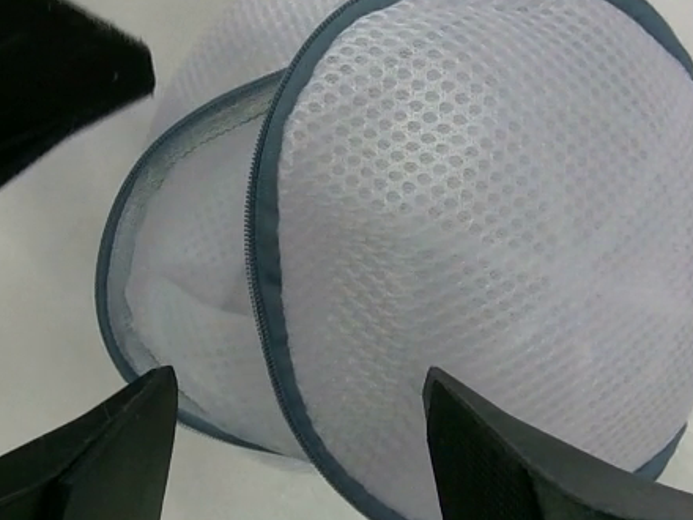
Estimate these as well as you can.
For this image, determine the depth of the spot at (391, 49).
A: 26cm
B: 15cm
B
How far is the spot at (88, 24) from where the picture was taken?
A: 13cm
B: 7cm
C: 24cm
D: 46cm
A
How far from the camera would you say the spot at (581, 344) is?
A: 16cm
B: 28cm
A
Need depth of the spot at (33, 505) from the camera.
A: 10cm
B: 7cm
B
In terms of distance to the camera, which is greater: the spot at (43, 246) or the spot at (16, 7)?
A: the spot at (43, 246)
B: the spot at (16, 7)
A
